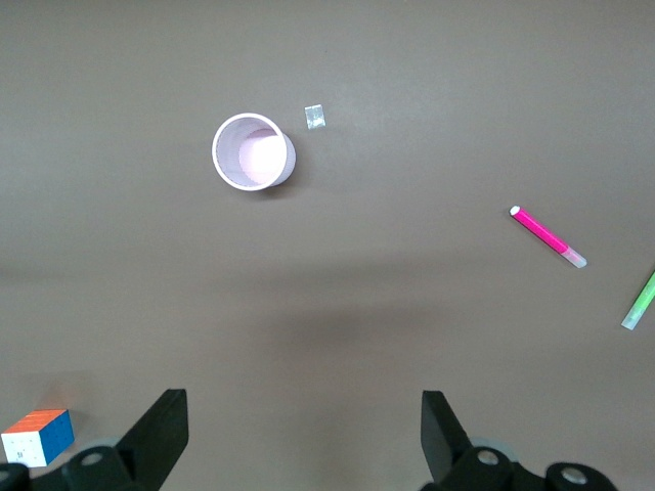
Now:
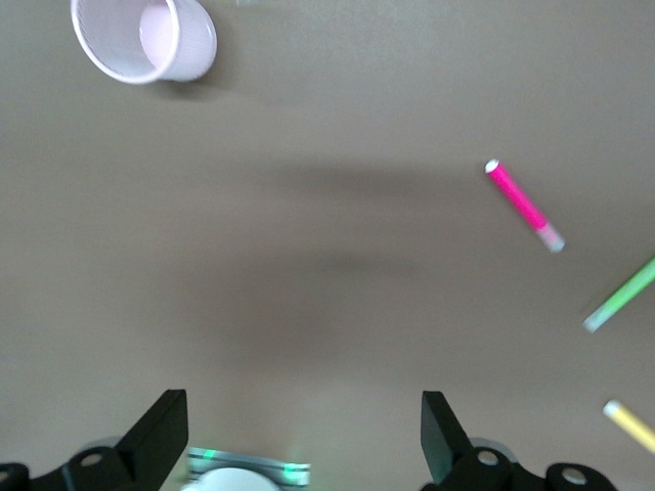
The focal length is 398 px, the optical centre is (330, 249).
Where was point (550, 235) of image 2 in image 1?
[572, 257]
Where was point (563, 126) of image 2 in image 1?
[560, 173]
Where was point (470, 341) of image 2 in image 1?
[529, 359]
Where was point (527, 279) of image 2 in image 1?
[564, 296]
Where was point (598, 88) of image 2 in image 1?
[578, 143]
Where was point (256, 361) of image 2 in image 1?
[344, 412]
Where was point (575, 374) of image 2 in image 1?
[629, 376]
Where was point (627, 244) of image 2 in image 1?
[637, 254]
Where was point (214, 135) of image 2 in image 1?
[297, 221]
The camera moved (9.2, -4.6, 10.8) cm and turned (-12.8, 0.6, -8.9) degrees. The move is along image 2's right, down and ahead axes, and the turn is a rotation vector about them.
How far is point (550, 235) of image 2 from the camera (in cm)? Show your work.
Same point in image 1: (572, 257)
Lens distortion: small
Corrected for the turn = (572, 257) rotated by (12.8, -0.6, 8.9) degrees = (571, 205)
Shift in y = 205 − 235 = -30 px
Pixels from centre = 205 − 249 = -44 px
Depth = (focal length × move down − pixels from centre × move ahead) / shift = (398 × (-4.6) − (-44) × 10.8) / (-30) = (-1830.8 − (-475.2)) / (-30) = -1355.6 / (-30) = 45.2 cm
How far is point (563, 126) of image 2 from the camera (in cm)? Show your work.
Same point in image 1: (560, 173)
Lens distortion: small
Corrected for the turn = (560, 173) rotated by (12.8, -0.6, 8.9) degrees = (585, 116)
Shift in x = 585 − 563 = 22 px
Pixels from centre = 585 − 330 = 255 px
Depth = (focal length × move right − pixels from centre × move ahead) / shift = (398 × 9.2 − 255 × 10.8) / 22 = (3661.6 − 2754) / 22 = 907.6 / 22 = 41.3 cm
